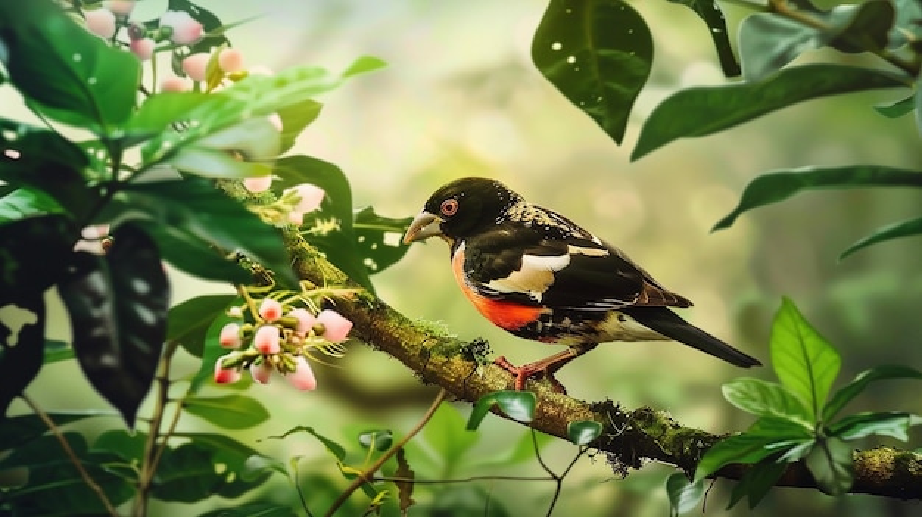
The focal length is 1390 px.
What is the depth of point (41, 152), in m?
0.617
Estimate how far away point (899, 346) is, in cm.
80.2
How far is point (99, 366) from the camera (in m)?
0.614
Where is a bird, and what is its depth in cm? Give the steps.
Pixel: (550, 277)
Edge pixels: (420, 212), (753, 366)
Size in the image = √((753 - 420)² + (366 - 212)²) = 367 px
Actual size ≈ 18.8 cm
Depth = focal length × actual size / size in the image = 1390 × 18.8 / 367 = 71.2 cm
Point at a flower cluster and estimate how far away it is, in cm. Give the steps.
Pixel: (279, 342)
Edge pixels: (215, 361), (351, 329)
Size in the image = √((351 - 215)² + (361 - 329)²) = 140 px
Actual size ≈ 6.7 cm
Depth = focal length × actual size / size in the image = 1390 × 6.7 / 140 = 66.5 cm
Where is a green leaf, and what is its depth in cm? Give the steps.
Pixel: (751, 100)
Edge pixels: (642, 130), (899, 77)
Size in the image = √((899 - 642)² + (130 - 77)²) = 262 px
Actual size ≈ 11.6 cm
Depth = focal length × actual size / size in the image = 1390 × 11.6 / 262 = 61.5 cm
